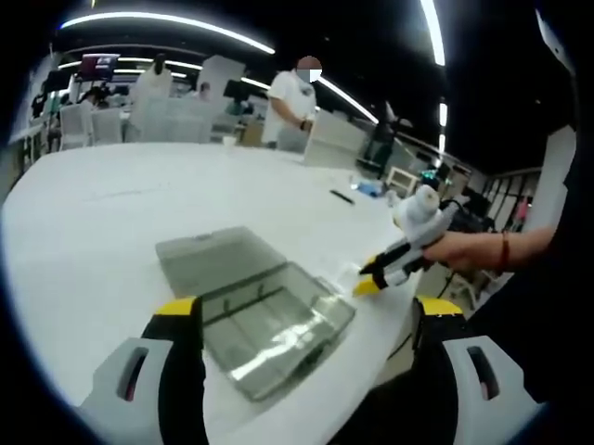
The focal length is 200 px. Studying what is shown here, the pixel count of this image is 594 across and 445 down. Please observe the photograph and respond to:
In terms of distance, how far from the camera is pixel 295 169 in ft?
3.369

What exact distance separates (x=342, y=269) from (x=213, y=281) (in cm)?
24.2

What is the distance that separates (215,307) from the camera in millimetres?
191

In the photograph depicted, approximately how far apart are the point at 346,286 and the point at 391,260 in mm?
96

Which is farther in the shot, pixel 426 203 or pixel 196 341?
pixel 426 203

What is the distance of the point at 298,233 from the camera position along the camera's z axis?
444 mm

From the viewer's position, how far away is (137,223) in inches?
10.67

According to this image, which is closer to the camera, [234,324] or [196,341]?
[196,341]

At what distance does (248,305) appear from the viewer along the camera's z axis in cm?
23.2

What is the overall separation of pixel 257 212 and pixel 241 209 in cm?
4.0

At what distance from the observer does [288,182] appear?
76.8 centimetres

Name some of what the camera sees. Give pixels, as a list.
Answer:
- tabletop (93, 213)
- clear fixture box (269, 324)

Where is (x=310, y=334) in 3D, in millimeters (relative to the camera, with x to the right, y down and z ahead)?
(7, 152, 221)

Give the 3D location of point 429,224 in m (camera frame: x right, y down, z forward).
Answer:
(0.170, 0.012, 0.232)

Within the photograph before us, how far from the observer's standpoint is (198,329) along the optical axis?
0.246ft

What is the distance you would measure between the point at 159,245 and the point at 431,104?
16.795ft

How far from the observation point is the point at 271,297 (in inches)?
10.20
